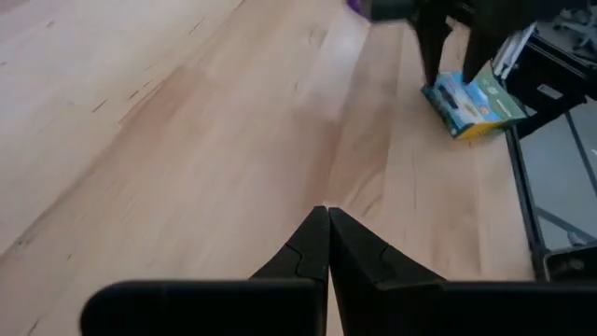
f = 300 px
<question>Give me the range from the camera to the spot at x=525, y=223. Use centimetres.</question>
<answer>27.9</answer>
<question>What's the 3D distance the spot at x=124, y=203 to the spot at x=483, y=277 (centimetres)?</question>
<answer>25.4</answer>
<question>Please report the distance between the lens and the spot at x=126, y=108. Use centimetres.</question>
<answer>19.8</answer>
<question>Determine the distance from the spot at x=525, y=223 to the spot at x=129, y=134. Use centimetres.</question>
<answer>33.8</answer>
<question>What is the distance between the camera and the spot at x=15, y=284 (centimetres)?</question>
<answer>13.4</answer>
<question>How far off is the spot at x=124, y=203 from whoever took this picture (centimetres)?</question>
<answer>16.8</answer>
